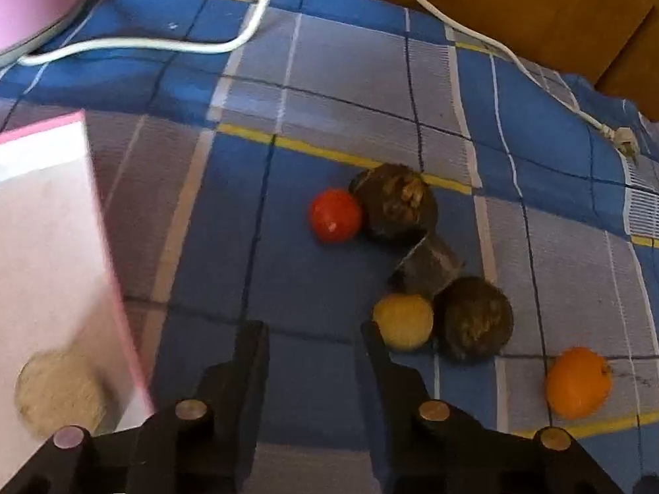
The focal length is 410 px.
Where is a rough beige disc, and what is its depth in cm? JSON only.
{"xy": [62, 393], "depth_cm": 11.2}
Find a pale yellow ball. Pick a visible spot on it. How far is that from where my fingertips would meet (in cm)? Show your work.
Where the fingertips would meet: pixel (308, 331), depth ≈ 13.1 cm
Pale yellow ball: pixel (403, 321), depth ≈ 17.1 cm
Ahead = object depth - fingertip depth = 17.1 - 13.1 = 4.0 cm
Right of the fingertips ≈ 4.2 cm
Down from the fingertips ≈ 0.7 cm
Distance = √(ahead² + right² + down²) = √(4.0² + 4.2² + 0.7²) = 5.8 cm
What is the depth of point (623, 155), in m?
0.286
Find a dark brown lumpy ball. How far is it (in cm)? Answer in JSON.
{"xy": [395, 204], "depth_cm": 19.9}
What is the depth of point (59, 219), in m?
0.171
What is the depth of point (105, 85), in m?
0.222
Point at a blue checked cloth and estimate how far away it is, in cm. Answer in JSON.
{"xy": [544, 136], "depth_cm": 29.3}
